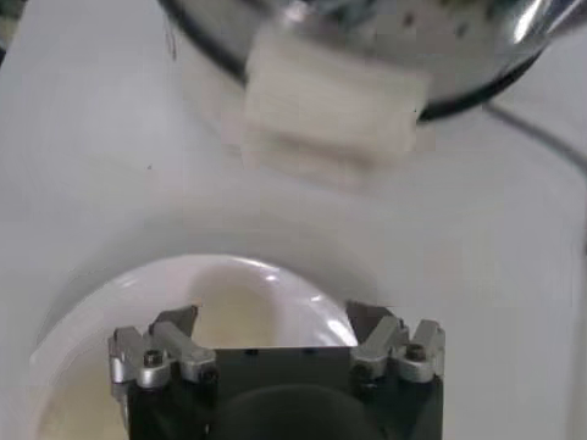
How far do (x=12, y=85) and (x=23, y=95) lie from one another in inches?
0.57

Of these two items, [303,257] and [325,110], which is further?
[303,257]

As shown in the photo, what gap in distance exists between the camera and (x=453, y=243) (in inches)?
15.59

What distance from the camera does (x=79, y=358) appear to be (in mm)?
311

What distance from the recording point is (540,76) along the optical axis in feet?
1.457

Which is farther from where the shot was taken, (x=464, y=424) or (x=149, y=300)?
(x=464, y=424)

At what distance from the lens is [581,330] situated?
39.8 centimetres

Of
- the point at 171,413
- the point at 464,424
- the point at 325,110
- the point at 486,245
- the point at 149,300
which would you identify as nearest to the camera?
the point at 171,413

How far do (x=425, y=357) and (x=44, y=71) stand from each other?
402 millimetres

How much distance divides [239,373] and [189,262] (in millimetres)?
195

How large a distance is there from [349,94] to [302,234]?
0.199m

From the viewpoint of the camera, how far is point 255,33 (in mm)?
199

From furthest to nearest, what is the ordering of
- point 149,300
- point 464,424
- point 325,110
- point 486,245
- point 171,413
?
point 486,245
point 464,424
point 149,300
point 325,110
point 171,413

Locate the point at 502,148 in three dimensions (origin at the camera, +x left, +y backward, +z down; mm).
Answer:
(-210, -424, -73)

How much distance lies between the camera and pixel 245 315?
1.122 feet

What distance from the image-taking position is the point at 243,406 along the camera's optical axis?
0.414 ft

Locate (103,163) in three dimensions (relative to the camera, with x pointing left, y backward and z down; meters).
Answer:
(0.174, -0.358, -0.051)

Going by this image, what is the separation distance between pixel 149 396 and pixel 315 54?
0.158 meters

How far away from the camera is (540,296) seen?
1.307ft

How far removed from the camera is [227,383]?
0.144 m

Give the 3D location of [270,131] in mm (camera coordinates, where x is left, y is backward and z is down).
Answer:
(12, -195, -43)

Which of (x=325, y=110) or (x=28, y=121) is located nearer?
(x=325, y=110)

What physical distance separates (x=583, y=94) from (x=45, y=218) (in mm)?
549
